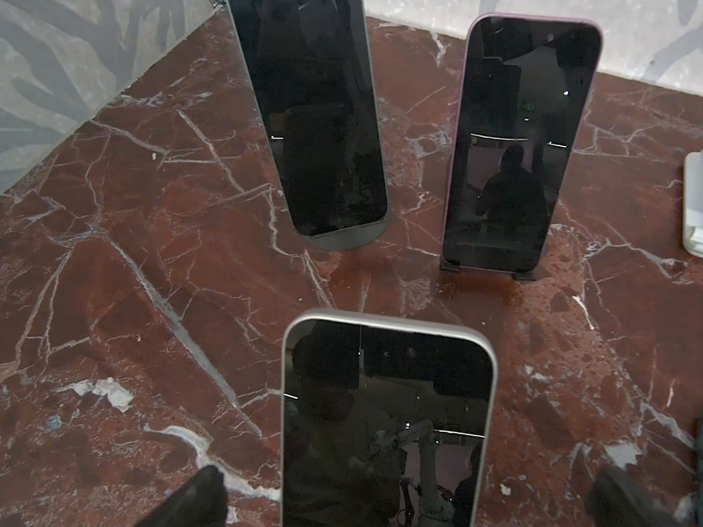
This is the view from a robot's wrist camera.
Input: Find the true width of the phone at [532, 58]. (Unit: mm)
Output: 70 mm
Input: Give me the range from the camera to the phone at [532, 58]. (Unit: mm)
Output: 199 mm
